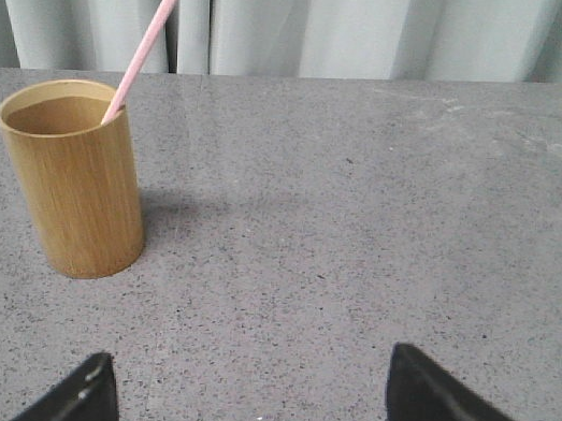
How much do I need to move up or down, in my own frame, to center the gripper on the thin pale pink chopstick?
6.1 centimetres up.
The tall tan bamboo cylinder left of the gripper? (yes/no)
Yes.
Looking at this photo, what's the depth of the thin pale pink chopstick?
33.3 centimetres.
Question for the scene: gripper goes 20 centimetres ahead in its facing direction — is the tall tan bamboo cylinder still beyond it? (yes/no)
Yes.
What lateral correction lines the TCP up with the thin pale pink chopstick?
7.5 centimetres left.
